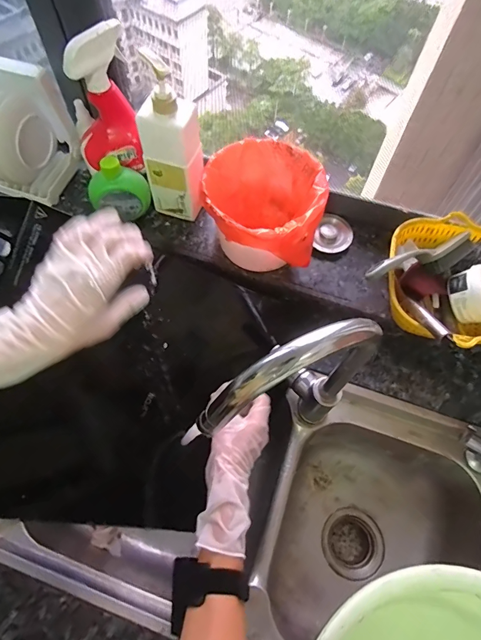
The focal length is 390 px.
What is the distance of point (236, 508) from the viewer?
0.41 meters

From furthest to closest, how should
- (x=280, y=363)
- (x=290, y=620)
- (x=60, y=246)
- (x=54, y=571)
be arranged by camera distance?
(x=290, y=620) → (x=54, y=571) → (x=60, y=246) → (x=280, y=363)

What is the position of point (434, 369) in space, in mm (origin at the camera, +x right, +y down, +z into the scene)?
(316, 81, 630)

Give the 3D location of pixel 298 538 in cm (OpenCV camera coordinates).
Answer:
(10.0, 37.6, 66.4)

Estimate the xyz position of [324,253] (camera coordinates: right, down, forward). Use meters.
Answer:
(0.144, -0.114, 0.661)

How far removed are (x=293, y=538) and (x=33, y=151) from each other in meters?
0.80

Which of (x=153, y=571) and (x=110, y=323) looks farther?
(x=153, y=571)

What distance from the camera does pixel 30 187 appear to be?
0.70 meters

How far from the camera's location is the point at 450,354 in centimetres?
63.6

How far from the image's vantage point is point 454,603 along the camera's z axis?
1.364ft

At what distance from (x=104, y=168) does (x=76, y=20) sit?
7.49 inches

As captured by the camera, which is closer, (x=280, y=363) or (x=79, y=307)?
(x=280, y=363)

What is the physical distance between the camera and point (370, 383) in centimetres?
61.8

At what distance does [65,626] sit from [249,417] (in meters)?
0.33

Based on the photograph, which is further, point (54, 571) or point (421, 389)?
point (421, 389)

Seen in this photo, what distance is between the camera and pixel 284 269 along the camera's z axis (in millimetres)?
657

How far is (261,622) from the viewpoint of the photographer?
0.48 meters

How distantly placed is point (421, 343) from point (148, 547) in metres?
0.57

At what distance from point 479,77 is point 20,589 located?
1.52 m

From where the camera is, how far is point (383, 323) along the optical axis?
62.7cm

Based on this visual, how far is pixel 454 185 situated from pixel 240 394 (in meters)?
1.31

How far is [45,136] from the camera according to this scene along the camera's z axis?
2.207 ft

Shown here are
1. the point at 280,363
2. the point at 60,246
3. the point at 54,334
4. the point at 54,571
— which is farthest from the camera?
the point at 54,571
